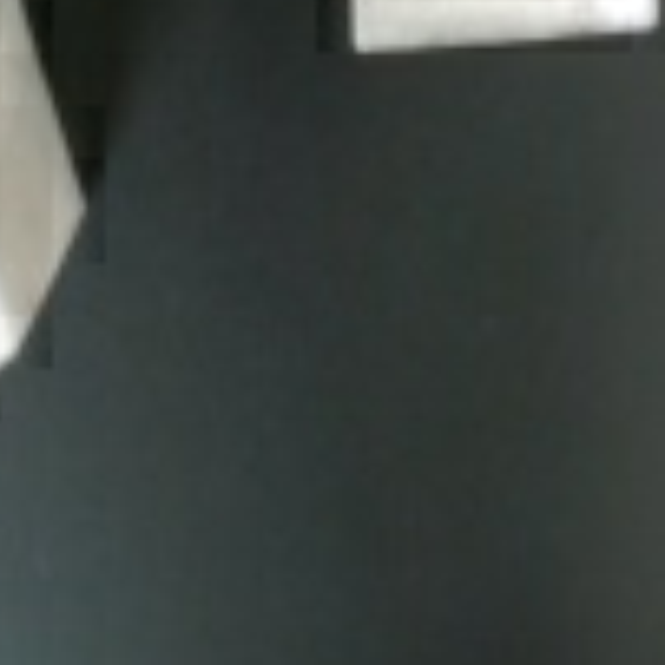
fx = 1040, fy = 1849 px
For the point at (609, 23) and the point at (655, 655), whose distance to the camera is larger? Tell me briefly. Looks like the point at (655, 655).
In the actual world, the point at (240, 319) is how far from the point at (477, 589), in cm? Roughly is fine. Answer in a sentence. It comes to 4 cm.
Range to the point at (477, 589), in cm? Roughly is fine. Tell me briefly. Maybe 15 cm.
